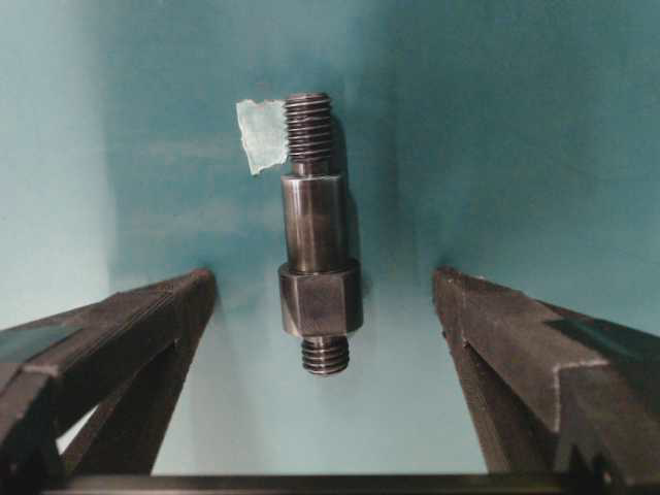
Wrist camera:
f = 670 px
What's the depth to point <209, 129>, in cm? 15.1 cm
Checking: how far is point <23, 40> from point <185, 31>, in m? 0.034 m
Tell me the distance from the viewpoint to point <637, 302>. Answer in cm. 17.3 cm
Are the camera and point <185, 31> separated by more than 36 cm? no
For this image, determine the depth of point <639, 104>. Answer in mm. 157 mm
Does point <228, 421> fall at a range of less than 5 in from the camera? no
